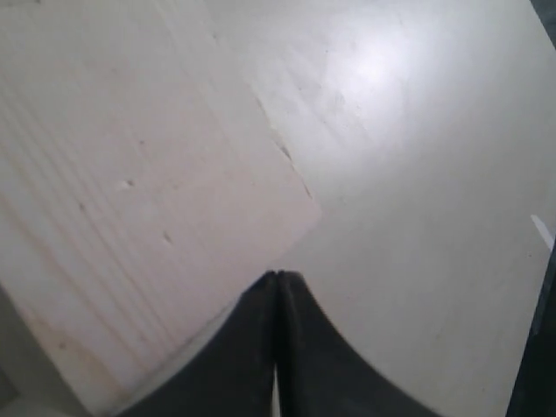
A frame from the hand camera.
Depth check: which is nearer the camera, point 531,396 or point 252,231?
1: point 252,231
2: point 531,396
1
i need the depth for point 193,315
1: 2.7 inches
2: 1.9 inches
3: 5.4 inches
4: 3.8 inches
4
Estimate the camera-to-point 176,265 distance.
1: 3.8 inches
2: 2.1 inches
1
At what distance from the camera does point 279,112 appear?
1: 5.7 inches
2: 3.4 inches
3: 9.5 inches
3
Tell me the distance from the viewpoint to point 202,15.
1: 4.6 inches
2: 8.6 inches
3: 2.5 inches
1
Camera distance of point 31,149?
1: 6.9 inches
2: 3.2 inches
2
